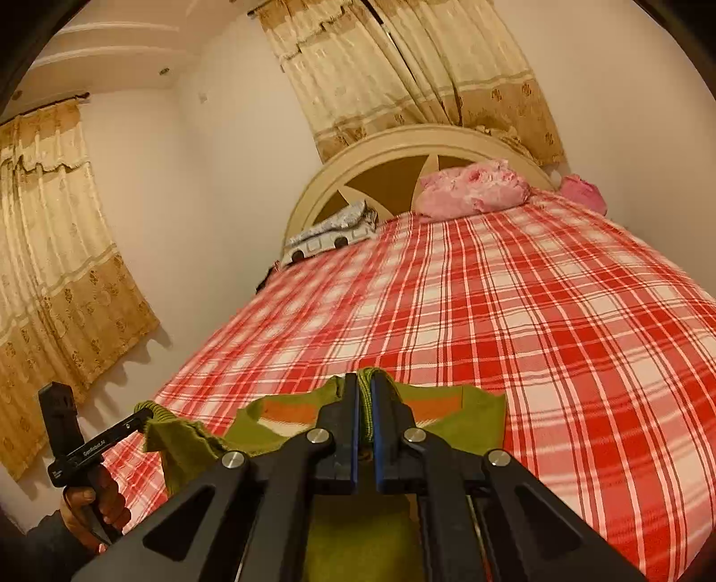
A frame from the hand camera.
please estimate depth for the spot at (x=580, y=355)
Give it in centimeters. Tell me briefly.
The spot at (x=580, y=355) appears at a camera distance of 29.0 centimeters.
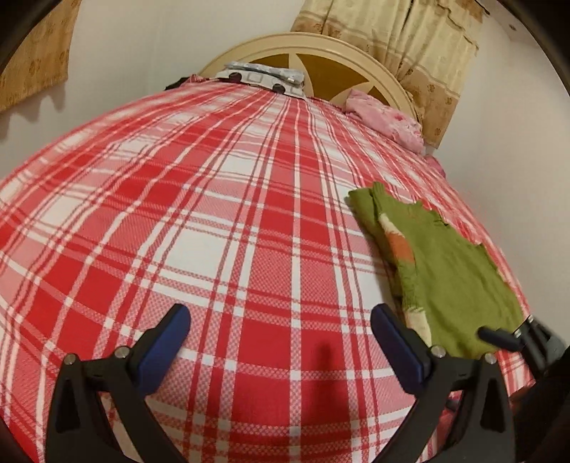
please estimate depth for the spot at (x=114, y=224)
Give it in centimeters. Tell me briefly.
The spot at (x=114, y=224) appears at a camera distance of 15.6 centimeters.
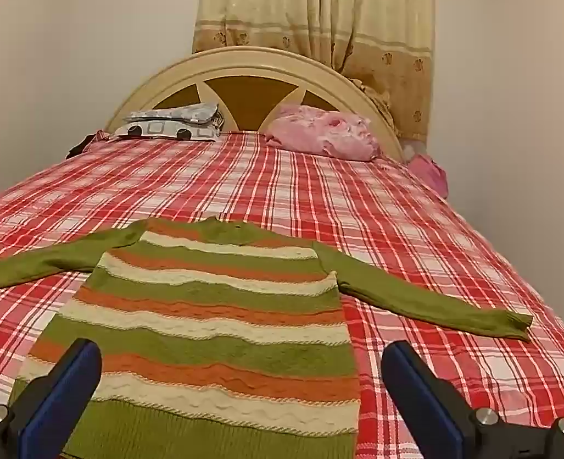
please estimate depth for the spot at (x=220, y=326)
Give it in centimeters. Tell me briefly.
The spot at (x=220, y=326) appears at a camera distance of 40.8 centimeters.
